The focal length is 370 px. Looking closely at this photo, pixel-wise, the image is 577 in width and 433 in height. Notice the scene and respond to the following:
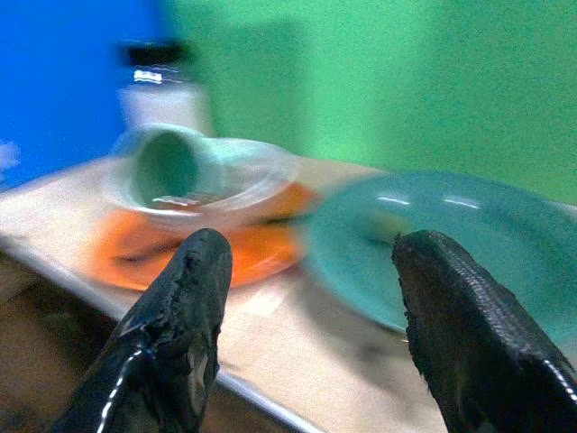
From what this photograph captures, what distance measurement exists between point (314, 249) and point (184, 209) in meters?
0.107

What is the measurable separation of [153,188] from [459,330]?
1.011 ft

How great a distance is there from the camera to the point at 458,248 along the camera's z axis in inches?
3.25

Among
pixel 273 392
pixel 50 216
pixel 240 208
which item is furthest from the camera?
pixel 50 216

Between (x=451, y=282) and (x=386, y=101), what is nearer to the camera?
(x=451, y=282)

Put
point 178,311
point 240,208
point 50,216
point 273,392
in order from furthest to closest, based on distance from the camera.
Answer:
point 50,216
point 240,208
point 273,392
point 178,311

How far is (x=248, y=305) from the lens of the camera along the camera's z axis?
0.281 meters

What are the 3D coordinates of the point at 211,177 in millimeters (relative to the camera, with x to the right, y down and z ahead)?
(-66, -30, 313)

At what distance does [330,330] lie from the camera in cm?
25.3

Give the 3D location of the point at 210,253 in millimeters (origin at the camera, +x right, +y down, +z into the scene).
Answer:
(-18, 10, 84)

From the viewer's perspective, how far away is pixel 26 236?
1.282 ft

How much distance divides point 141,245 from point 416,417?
26.7cm

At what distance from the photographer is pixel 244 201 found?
29.8 centimetres

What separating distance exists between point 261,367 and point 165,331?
0.612ft

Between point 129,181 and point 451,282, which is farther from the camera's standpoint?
point 129,181

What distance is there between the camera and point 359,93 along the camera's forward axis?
0.445 meters

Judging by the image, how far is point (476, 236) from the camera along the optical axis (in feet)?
1.047

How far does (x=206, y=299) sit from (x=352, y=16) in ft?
1.382

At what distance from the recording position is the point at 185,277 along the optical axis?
7.3 cm

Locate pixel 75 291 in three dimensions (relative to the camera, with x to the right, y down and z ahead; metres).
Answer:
(-0.182, 0.068, 0.312)

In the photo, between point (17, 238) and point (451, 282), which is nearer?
point (451, 282)

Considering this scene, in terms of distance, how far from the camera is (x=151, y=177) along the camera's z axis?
33.0 centimetres

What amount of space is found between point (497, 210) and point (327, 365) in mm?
216
